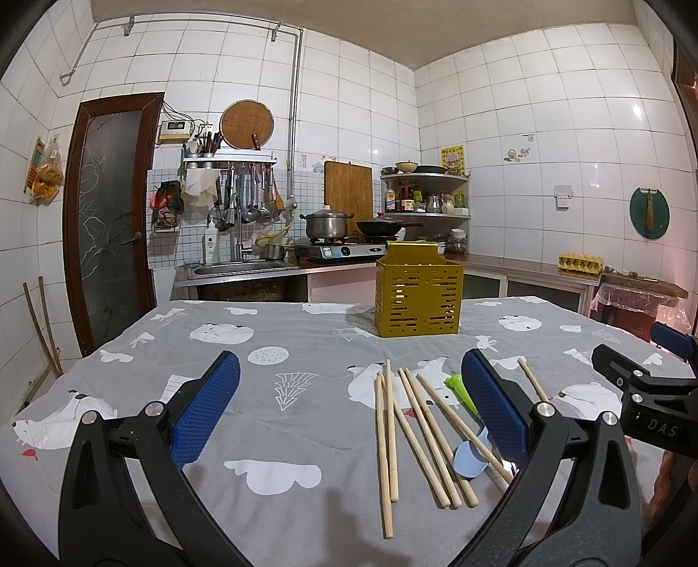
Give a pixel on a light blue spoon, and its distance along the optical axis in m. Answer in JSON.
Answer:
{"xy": [471, 454], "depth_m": 0.179}

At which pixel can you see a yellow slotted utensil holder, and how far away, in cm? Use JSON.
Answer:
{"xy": [418, 297], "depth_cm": 46.0}

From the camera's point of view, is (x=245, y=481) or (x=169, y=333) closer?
(x=245, y=481)

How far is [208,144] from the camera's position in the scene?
1297 millimetres

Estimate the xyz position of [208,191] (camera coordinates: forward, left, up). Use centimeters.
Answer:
(130.4, 78.0, 48.0)

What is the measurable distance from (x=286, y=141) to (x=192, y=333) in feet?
5.298

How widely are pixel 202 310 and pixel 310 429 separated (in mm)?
443

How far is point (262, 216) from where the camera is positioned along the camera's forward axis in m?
1.580

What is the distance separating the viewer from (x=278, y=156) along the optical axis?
5.382ft

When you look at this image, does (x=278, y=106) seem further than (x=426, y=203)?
No

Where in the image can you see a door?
(109, 218)

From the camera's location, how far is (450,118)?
2.028 m

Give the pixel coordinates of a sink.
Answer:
[240,267]

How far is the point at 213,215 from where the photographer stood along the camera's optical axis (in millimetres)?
1433

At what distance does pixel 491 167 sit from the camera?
5.941 ft

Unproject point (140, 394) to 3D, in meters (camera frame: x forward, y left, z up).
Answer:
(0.231, 0.253, -0.142)

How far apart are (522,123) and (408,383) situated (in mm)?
2163

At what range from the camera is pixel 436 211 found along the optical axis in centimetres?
203.8

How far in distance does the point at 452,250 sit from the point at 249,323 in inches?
76.18

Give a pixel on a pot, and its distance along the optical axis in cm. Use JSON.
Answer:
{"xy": [327, 223], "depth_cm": 150.2}

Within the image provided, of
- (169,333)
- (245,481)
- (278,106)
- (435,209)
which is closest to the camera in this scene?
(245,481)

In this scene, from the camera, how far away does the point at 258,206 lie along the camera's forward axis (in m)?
1.573
